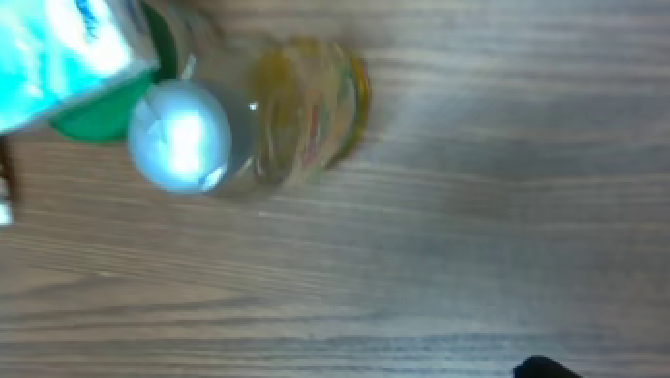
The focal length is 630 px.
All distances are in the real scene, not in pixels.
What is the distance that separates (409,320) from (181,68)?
0.169 m

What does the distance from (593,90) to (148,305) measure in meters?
0.262

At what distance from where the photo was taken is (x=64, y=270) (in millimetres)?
377

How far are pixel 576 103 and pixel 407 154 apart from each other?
78mm

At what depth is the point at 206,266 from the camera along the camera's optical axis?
35.2cm

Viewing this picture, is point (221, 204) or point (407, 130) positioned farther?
point (221, 204)

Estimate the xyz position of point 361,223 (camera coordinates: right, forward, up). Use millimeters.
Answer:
(12, 327, -17)

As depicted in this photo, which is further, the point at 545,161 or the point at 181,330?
the point at 181,330

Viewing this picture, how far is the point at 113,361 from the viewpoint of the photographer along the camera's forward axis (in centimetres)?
37.9

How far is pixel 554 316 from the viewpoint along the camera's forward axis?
1.023 ft

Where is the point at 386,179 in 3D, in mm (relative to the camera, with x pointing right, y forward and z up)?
(24, 319, 5)

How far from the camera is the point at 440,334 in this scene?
0.326 m

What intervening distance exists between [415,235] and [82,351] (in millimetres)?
223

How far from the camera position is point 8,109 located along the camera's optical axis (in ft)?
0.770

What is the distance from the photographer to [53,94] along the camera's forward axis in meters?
0.230

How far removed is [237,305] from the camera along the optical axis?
1.154ft

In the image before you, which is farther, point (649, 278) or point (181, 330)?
point (181, 330)

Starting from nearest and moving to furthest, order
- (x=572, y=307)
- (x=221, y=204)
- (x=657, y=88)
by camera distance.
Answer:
(x=657, y=88), (x=572, y=307), (x=221, y=204)

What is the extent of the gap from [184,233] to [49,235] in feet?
0.314

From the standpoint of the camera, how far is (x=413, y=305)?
327mm

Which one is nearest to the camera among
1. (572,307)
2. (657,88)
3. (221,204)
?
(657,88)

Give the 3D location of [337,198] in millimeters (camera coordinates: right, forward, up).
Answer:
(0, 327, -5)

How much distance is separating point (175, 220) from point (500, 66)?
19.0cm
